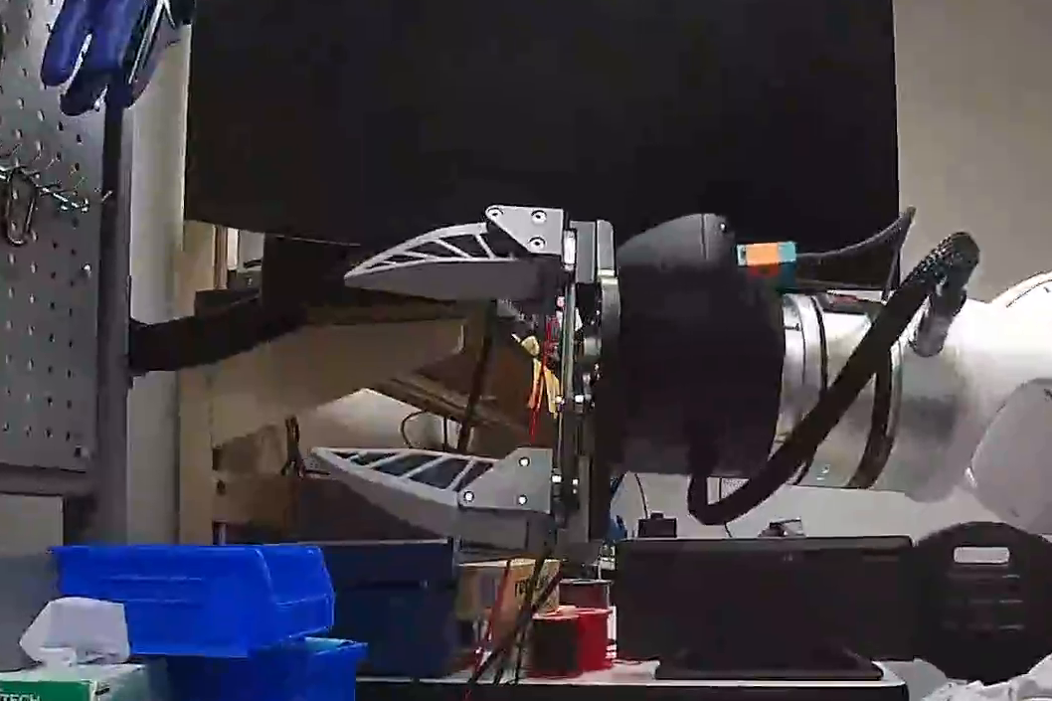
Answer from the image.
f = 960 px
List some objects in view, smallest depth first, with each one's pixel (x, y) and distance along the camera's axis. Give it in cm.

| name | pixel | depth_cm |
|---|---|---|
| blue plastic bin | [177, 600] | 67.4 |
| black monitor | [821, 608] | 99.6 |

